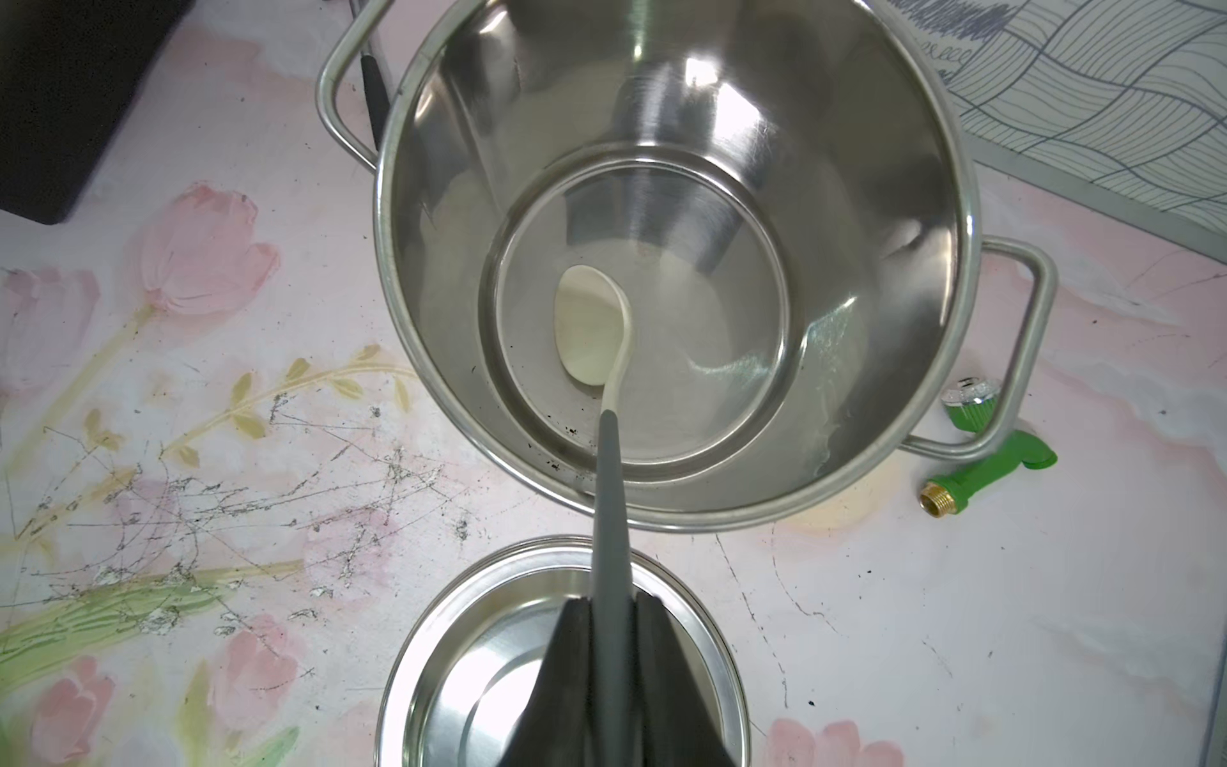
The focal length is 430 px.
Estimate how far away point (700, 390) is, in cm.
34.3
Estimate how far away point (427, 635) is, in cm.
31.7
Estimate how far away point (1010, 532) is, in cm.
33.8
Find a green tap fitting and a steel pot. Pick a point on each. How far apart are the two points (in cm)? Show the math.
Green tap fitting: at (969, 401), depth ≈ 31.9 cm
Steel pot: at (722, 150), depth ≈ 33.3 cm
Gap across the image ≈ 25.5 cm
Depth gap = 33.3 − 31.9 = 1.4 cm
Distance = √(gap across the image² + depth gap²) = √(25.5² + 1.4²) = 25.5 cm
